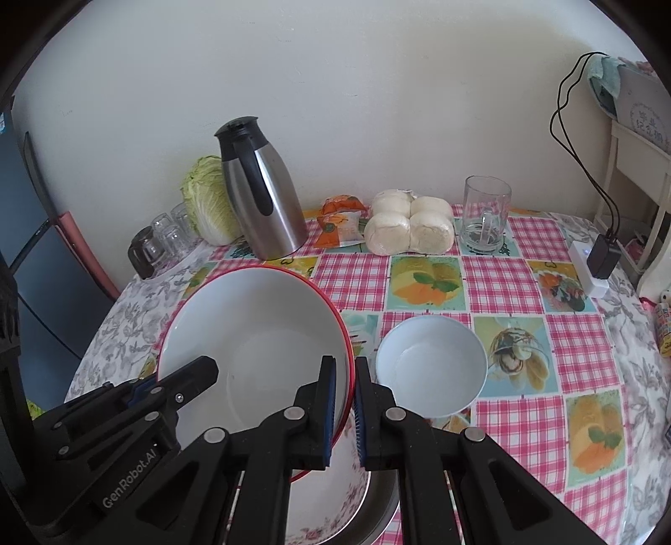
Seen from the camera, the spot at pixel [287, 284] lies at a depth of 0.14 m.
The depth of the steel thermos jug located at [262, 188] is 0.35 m.
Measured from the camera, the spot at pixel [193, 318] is 0.14 m away.
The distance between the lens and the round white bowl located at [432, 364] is 0.26 m.
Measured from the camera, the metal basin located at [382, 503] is 0.15 m away.
